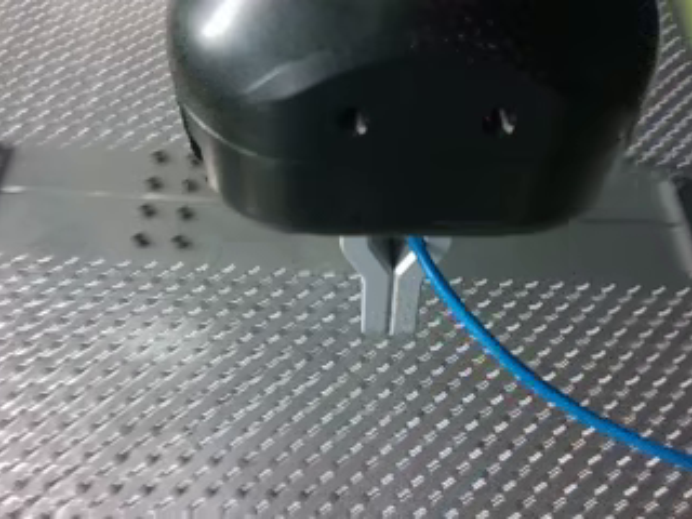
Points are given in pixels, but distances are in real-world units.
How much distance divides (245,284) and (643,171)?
36.8 cm

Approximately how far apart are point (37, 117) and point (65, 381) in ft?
0.882

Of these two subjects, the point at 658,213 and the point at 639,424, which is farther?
the point at 658,213

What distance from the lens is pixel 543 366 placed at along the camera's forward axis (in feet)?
1.565

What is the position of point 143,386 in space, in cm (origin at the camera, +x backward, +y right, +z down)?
(-45.5, -14.1, 8.8)

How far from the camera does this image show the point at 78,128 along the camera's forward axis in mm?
591

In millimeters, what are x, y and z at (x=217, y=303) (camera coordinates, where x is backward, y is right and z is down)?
(-495, -97, 34)

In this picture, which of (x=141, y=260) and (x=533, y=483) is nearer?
(x=533, y=483)

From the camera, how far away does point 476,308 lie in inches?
19.85

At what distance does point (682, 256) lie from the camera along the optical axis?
542 millimetres

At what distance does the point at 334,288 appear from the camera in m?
0.508

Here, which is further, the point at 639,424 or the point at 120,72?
the point at 120,72

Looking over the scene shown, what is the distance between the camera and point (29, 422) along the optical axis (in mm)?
436

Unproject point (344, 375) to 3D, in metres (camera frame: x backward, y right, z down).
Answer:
(-0.466, -0.001, 0.083)

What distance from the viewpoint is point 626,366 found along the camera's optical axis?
480 mm

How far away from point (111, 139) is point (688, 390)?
509 mm

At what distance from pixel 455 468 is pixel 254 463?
13.3 cm

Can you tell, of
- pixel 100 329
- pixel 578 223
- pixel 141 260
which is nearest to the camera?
pixel 100 329

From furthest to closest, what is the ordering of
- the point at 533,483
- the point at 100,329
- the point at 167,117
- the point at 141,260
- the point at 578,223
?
the point at 167,117
the point at 578,223
the point at 141,260
the point at 100,329
the point at 533,483

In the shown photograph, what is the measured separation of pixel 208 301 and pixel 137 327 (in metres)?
0.054

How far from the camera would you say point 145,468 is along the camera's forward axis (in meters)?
0.422

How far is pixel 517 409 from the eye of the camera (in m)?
0.457

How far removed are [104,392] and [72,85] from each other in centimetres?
32.0
